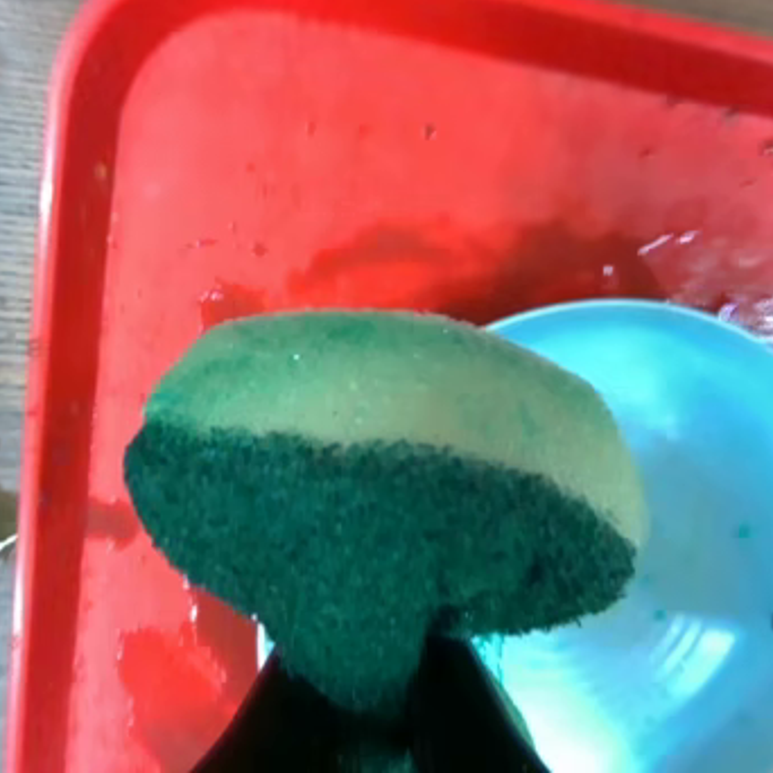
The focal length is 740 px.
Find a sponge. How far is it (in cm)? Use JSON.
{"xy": [385, 478], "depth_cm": 7.4}
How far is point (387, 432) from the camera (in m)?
0.07
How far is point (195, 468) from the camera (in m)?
0.08
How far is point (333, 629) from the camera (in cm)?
7.5
